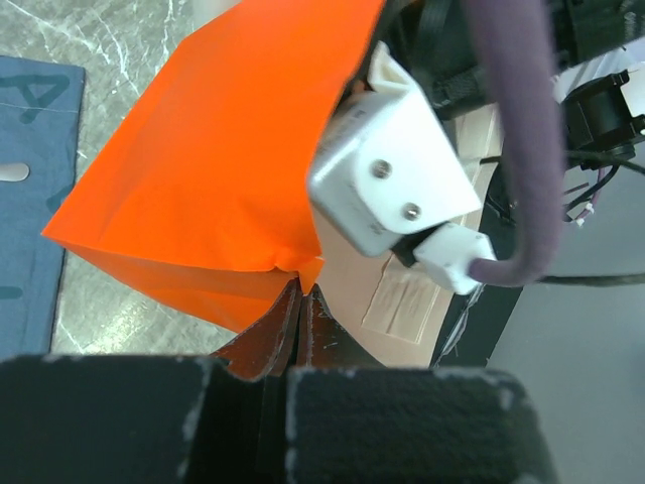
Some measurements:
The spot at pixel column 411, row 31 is 10.6 in above the tabletop.
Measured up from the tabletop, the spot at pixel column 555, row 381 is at 0.0 in.
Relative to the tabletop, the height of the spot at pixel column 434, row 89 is 10.3 in.
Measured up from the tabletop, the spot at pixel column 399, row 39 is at 10.7 in.
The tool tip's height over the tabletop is 9.7 in.
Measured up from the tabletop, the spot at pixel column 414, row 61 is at 10.5 in.
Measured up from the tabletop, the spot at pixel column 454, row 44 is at 10.8 in.
